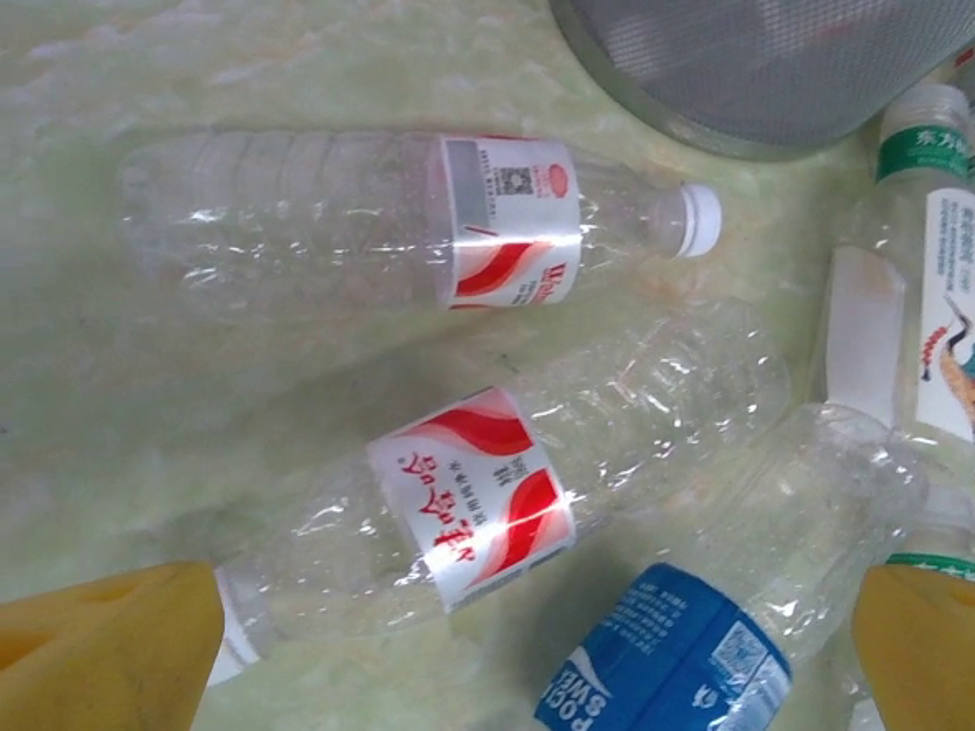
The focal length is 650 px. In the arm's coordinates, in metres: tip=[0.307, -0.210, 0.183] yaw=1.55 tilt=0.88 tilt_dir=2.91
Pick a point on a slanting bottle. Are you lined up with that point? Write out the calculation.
Slanting bottle: pixel (496, 495)
Going straight down, the gripper lands at: (447, 569)
Error right in the image ≈ 0.014 m
Error up in the image ≈ 0.022 m
Image right, in the arm's axes = (cos(yaw), sin(yaw)) = (cos(1.55), sin(1.55)) = (0.021, 1.000)
Image up, in the arm's axes = (-sin(yaw), cos(yaw)) = (-1.000, 0.021)
Move = error right × image right + error up × image up = 0.014 × (0.021, 1.000) + 0.022 × (-1.000, 0.021) = (-0.022, 0.014) m
Goal = tip + move = (0.307, -0.210) + (-0.022, 0.014) = (0.285, -0.196) m
Length of the move = √((-0.022)² + 0.014²) = 0.026 m
Lined up (within 0.02 m)? 0.026 ≥ 0.02, so no
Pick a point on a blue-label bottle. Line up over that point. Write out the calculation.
Blue-label bottle: pixel (661, 667)
Going straight down, the gripper lands at: (447, 569)
Error right in the image ≈ 0.069 m
Error up in the image ≈ -0.028 m
Image right, in the arm's axes = (cos(yaw), sin(yaw)) = (cos(1.55), sin(1.55)) = (0.021, 1.000)
Image up, in the arm's axes = (-sin(yaw), cos(yaw)) = (-1.000, 0.021)
Move = error right × image right + error up × image up = 0.069 × (0.021, 1.000) + (-0.028) × (-1.000, 0.021) = (0.029, 0.068) m
Goal = tip + move = (0.307, -0.210) + (0.029, 0.068) = (0.336, -0.142) m
Length of the move = √(0.029² + 0.068²) = 0.074 m
Already lined up (within 0.02 m)? 0.074 ≥ 0.02, so no
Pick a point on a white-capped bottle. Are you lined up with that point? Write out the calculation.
White-capped bottle: pixel (413, 224)
Going straight down, the gripper lands at: (447, 569)
Error right in the image ≈ -0.018 m
Error up in the image ≈ 0.115 m
Image right, in the arm's axes = (cos(yaw), sin(yaw)) = (cos(1.55), sin(1.55)) = (0.021, 1.000)
Image up, in the arm's axes = (-sin(yaw), cos(yaw)) = (-1.000, 0.021)
Move = error right × image right + error up × image up = -0.018 × (0.021, 1.000) + 0.115 × (-1.000, 0.021) = (-0.115, -0.016) m
Goal = tip + move = (0.307, -0.210) + (-0.115, -0.016) = (0.192, -0.226) m
Length of the move = √((-0.115)² + (-0.016)²) = 0.116 m
Lined up (within 0.02 m)? 0.116 ≥ 0.02, so no
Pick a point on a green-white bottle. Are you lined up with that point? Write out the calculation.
Green-white bottle: pixel (949, 313)
Going straight down, the gripper lands at: (447, 569)
Error right in the image ≈ 0.202 m
Error up in the image ≈ 0.104 m
Image right, in the arm's axes = (cos(yaw), sin(yaw)) = (cos(1.55), sin(1.55)) = (0.021, 1.000)
Image up, in the arm's axes = (-sin(yaw), cos(yaw)) = (-1.000, 0.021)
Move = error right × image right + error up × image up = 0.202 × (0.021, 1.000) + 0.104 × (-1.000, 0.021) = (-0.100, 0.204) m
Goal = tip + move = (0.307, -0.210) + (-0.100, 0.204) = (0.207, -0.006) m
Length of the move = √((-0.100)² + 0.204²) = 0.227 m
Lined up (within 0.02 m)? 0.227 ≥ 0.02, so no
